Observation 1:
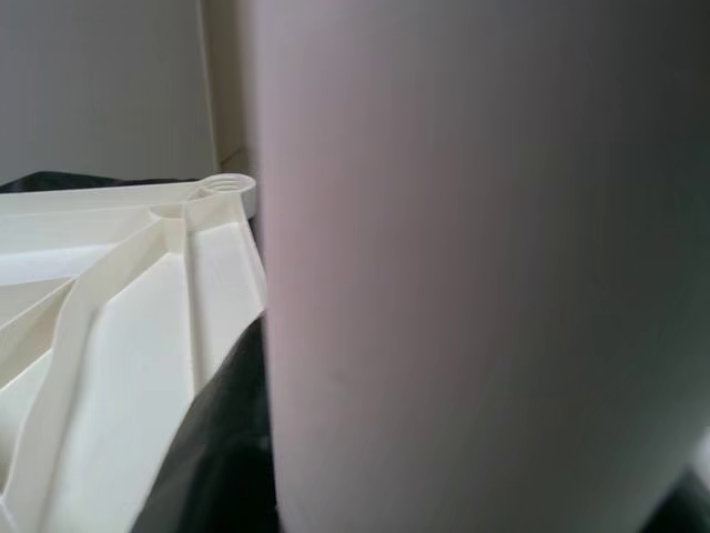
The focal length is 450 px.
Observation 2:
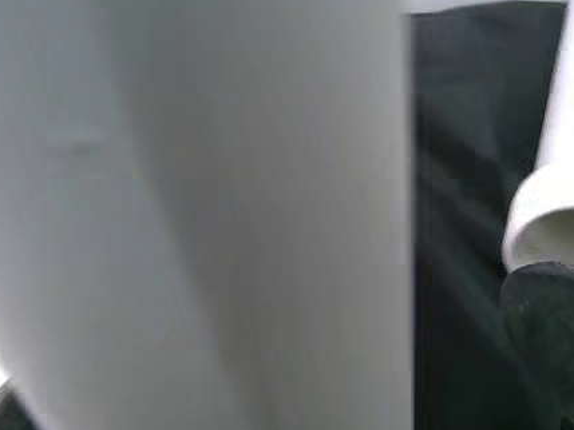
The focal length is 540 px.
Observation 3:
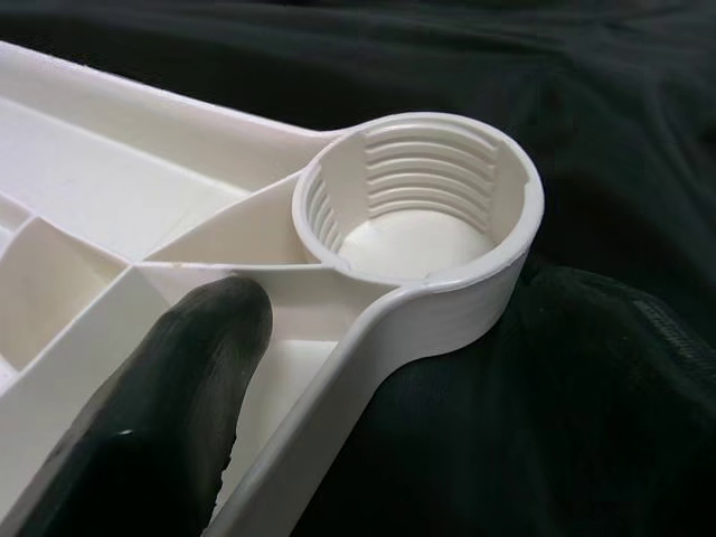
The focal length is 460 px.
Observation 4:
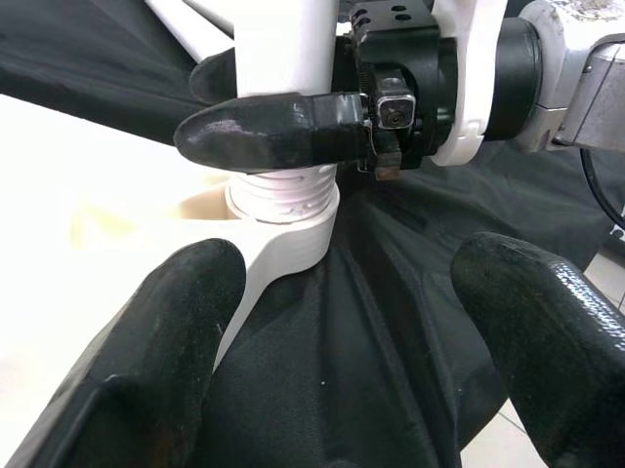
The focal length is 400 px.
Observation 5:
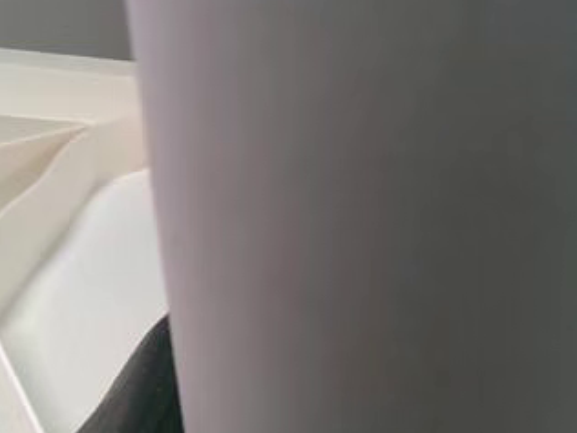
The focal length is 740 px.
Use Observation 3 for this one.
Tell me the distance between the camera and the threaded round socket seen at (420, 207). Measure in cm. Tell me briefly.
Roughly 13.9 centimeters from the viewpoint.
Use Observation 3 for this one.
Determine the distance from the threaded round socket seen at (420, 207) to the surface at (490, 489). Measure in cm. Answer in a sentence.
My estimate is 7.9 centimeters.
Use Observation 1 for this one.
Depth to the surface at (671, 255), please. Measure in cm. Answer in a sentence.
I'd estimate 4.5 centimeters.
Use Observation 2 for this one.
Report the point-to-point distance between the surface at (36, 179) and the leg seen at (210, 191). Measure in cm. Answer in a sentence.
That's roughly 1.5 centimeters.
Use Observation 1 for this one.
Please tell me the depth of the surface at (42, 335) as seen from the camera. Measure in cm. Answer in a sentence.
The camera is 28.8 centimeters from the surface at (42, 335).
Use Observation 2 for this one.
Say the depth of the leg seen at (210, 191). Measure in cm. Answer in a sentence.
The camera is 5.1 centimeters from the leg seen at (210, 191).
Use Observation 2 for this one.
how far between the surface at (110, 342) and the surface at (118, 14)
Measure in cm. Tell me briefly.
Best guess: 3.1 centimeters.
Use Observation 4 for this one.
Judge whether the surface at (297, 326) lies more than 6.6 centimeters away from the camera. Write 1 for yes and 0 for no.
1
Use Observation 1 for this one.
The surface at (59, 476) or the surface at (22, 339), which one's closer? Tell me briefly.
The surface at (59, 476), by the look of it.
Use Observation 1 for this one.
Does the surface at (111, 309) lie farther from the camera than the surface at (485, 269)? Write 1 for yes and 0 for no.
1
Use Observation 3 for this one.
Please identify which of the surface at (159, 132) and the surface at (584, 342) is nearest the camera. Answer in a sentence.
I'd say the surface at (584, 342).
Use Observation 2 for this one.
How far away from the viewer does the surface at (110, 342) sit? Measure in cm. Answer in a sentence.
I'd say 5.5 centimeters.
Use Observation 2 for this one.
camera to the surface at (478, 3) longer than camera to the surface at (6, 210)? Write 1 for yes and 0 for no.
1
